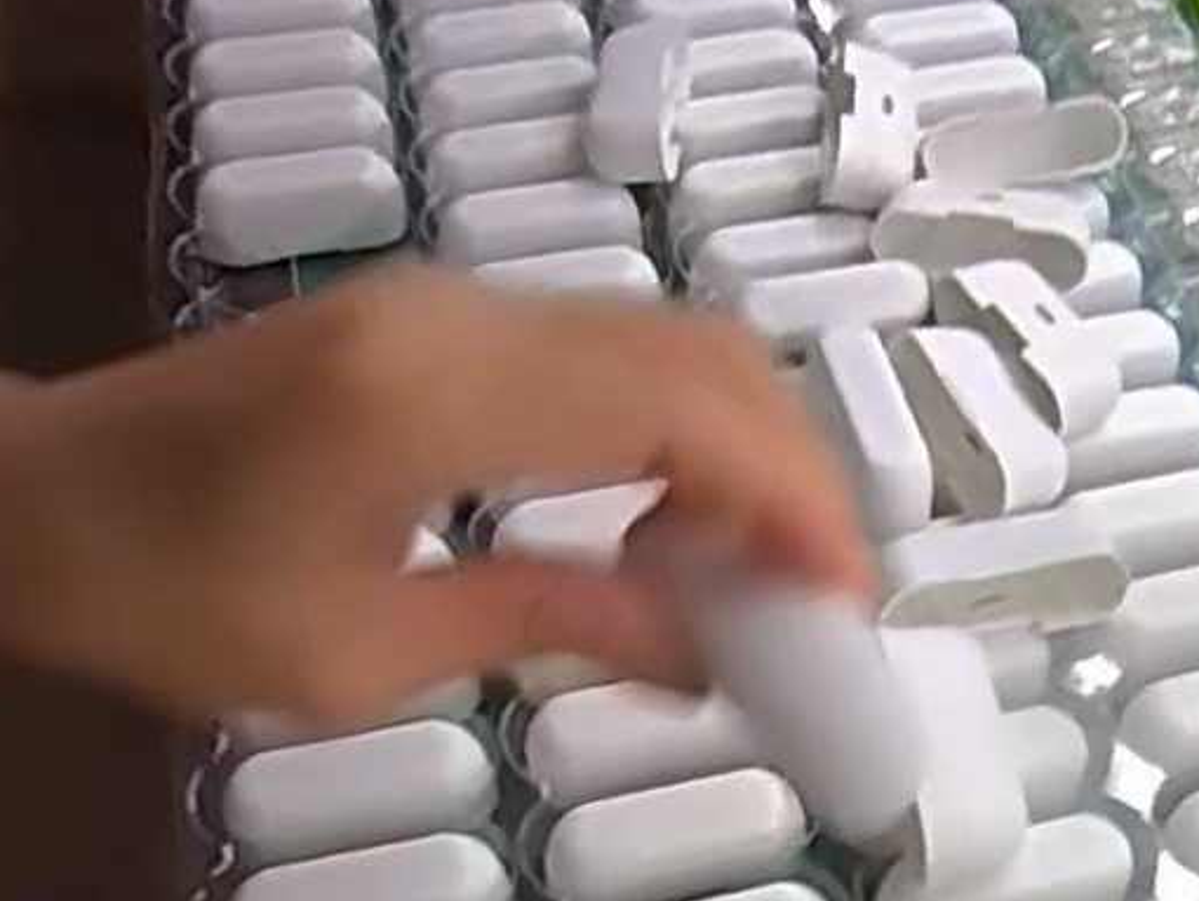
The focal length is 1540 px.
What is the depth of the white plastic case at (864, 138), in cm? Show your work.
Edge pixels: (878, 50), (864, 214)
True size ≈ 5.3 cm
Size in pixels = √((878 − 864)² + (214 − 50)²) = 165 px
Depth = focal length × true size / size in pixels = 1540 × 5.3 / 165 = 49.5 cm
